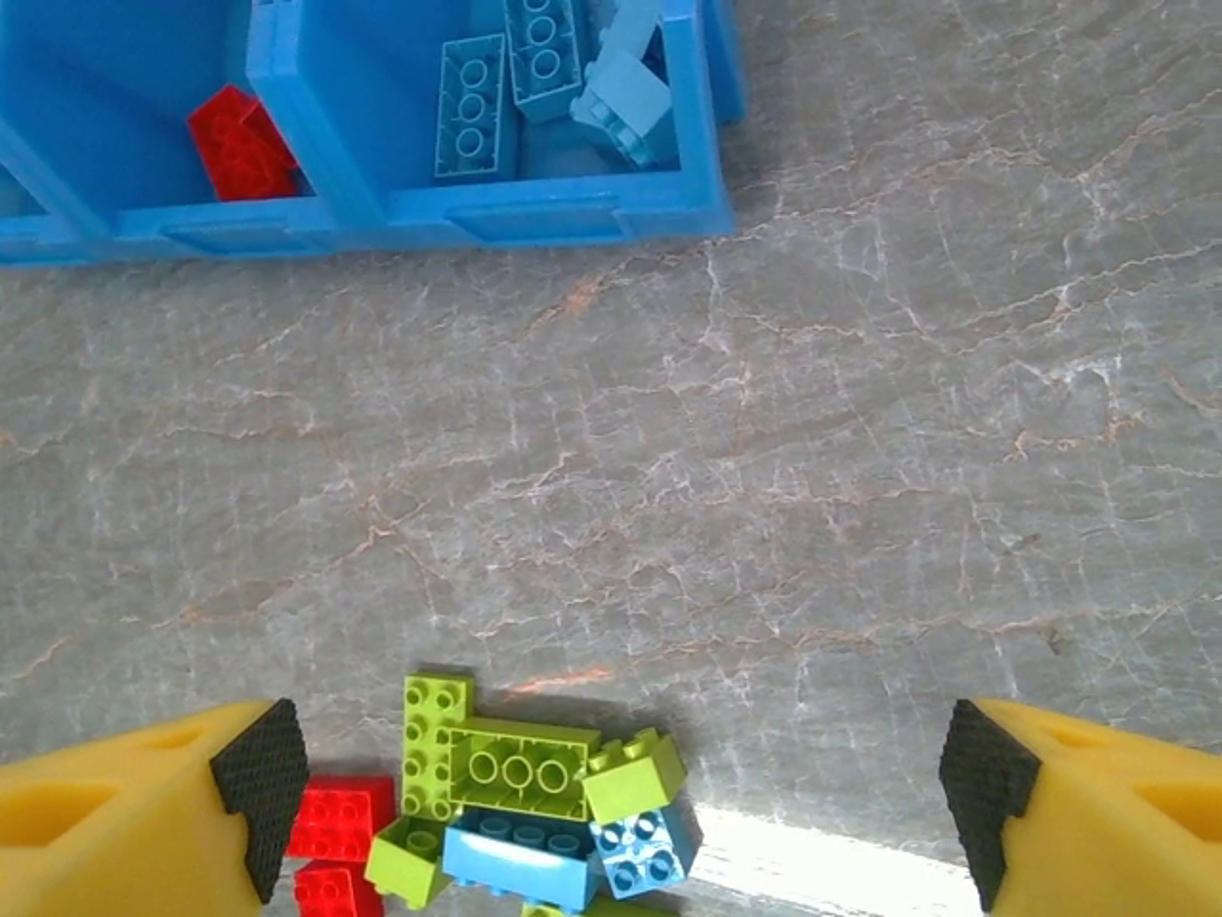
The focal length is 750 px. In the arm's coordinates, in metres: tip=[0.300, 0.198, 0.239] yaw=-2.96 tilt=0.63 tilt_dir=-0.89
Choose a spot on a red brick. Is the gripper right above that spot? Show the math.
Red brick: at (239, 144)
Spot straight below the gripper: (798, 584)
Error right in the picture ~ -0.268 m
Error up in the picture ~ 0.216 m
Picture right, in the arm's axes = (cos(yaw), sin(yaw)) = (cos(-2.96), sin(-2.96)) = (-0.984, -0.181)
Picture up, in the arm's axes = (-sin(yaw), cos(yaw)) = (0.181, -0.984)
Move = error right * picture right + error up * picture up = -0.268 * (-0.984, -0.181) + 0.216 * (0.181, -0.984) = (0.303, -0.164) m
Target = tip + move = (0.300, 0.198) + (0.303, -0.164) = (0.603, 0.034) m
Length of the move = sqrt(0.303**2 + (-0.164)**2) = 0.345 m
Lined up (within 0.02 m)? 0.345 >= 0.02, so no
